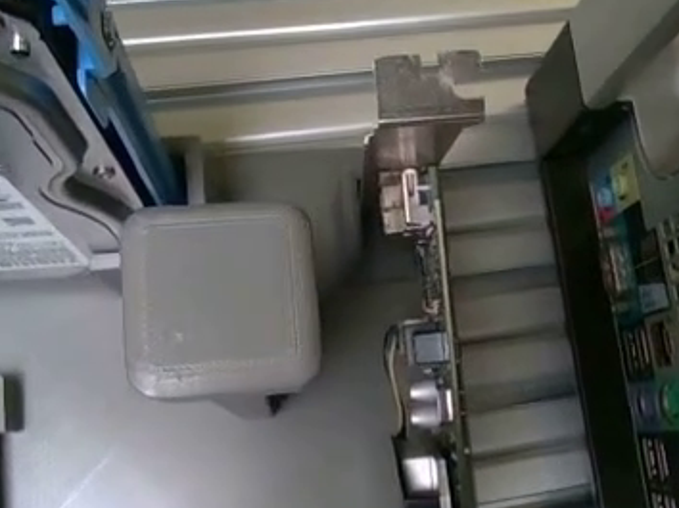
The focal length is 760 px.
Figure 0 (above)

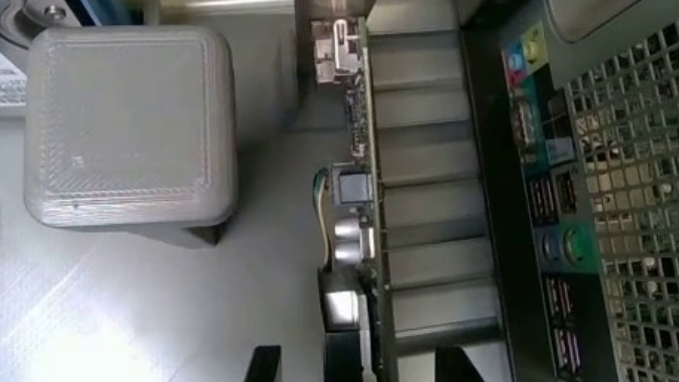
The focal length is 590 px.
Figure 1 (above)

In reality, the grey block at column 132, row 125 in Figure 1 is 2.8 cm wide.
